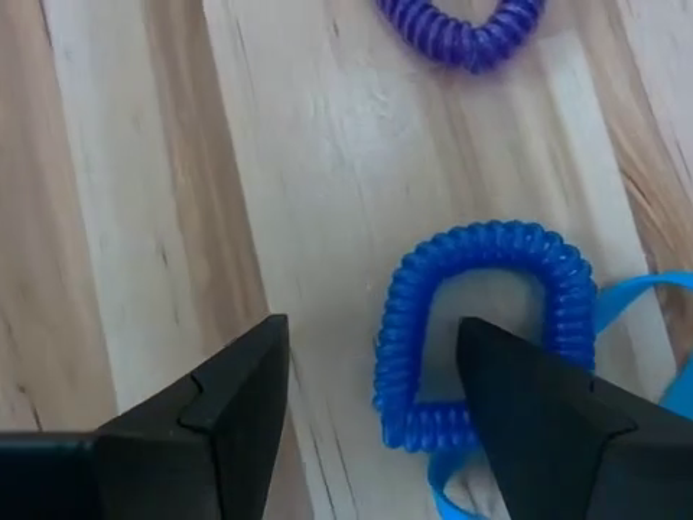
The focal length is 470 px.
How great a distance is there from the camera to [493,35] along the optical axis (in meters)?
0.11

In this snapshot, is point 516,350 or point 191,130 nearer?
point 516,350

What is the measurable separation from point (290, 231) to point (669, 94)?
9.2 centimetres

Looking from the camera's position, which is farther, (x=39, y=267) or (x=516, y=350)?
(x=39, y=267)

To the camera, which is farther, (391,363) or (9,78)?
(9,78)

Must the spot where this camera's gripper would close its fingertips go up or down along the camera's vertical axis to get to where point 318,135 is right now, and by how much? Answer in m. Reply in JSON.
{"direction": "up", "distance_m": 0.050}

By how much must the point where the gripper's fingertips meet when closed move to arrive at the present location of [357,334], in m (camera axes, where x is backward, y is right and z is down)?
(-0.001, -0.004, -0.002)

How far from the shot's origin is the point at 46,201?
0.396 ft

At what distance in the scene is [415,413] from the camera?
102 millimetres

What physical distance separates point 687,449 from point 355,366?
72 mm

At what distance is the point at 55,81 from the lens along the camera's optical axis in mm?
122

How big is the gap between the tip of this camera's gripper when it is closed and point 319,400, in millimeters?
19

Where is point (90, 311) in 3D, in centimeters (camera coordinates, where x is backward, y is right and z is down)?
(-11.8, -6.6, 1.3)

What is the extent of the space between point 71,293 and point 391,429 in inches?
3.45

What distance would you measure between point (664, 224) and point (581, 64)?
0.135ft

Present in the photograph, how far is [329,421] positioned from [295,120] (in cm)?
7.3

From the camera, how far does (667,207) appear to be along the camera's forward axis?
0.11 m

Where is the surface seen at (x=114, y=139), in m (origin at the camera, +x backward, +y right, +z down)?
(-0.120, -0.061, -0.031)

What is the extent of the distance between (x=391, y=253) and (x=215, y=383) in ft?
0.18

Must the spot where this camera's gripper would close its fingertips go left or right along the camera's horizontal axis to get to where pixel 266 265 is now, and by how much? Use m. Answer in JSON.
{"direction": "left", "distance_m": 0.026}

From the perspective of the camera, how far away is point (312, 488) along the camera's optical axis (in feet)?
0.36

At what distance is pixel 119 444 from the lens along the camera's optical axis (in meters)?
0.04

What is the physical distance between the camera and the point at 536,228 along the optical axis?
0.334ft

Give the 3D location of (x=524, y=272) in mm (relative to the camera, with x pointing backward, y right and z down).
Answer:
(-108, 41, 3)

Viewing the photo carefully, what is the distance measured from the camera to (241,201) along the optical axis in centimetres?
11.6
